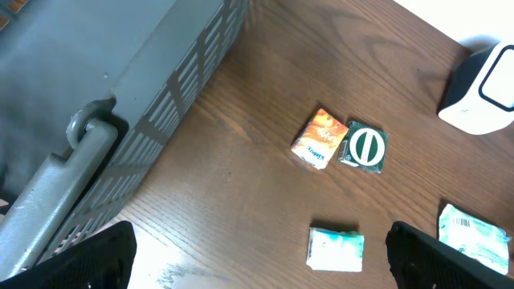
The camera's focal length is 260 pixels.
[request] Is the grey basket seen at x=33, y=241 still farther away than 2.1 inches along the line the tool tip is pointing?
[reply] Nope.
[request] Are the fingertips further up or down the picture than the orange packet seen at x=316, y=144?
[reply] Down.
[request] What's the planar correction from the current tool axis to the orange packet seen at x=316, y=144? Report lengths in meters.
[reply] right: 0.08, down: 0.09
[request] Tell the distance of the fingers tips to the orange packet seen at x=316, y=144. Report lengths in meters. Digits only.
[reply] 0.29
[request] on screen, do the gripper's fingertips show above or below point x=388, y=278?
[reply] Above.
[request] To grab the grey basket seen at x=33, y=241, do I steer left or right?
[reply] left
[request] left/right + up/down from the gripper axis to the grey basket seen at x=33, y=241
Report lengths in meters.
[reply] left: 0.12, down: 0.04
